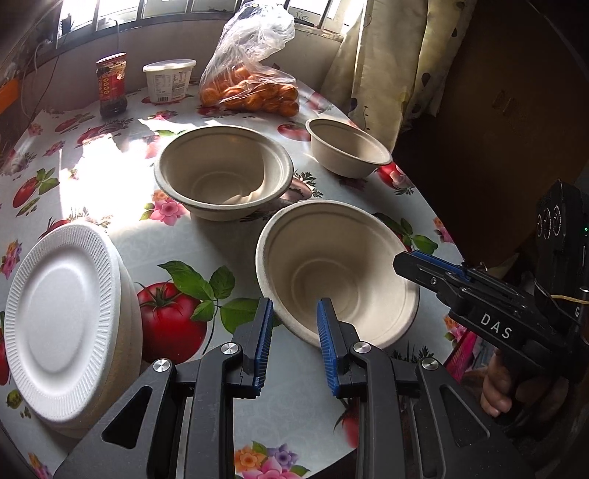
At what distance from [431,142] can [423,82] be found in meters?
0.275

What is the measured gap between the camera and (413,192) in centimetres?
33.3

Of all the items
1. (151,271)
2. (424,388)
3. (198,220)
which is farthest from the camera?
(198,220)

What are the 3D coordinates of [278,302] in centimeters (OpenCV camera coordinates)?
(-0.9, 3.3, 13.2)

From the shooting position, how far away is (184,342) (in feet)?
0.462

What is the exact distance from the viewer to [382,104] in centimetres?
47.2

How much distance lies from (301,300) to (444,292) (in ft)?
0.365

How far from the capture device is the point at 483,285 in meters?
0.137

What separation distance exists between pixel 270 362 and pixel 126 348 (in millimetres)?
102

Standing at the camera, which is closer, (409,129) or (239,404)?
(239,404)

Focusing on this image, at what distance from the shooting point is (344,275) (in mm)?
207

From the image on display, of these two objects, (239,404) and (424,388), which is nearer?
(424,388)

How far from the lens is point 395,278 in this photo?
0.179 m

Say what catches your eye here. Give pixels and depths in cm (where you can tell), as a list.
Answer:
- sauce jar (111, 85)
- white tub (169, 79): 30.6 cm

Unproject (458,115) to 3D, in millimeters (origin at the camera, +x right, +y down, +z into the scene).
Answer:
(685, -546, 627)

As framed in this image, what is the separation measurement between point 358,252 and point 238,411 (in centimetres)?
16.7

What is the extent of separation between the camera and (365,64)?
0.418 metres

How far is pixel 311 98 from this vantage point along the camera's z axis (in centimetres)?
44.6
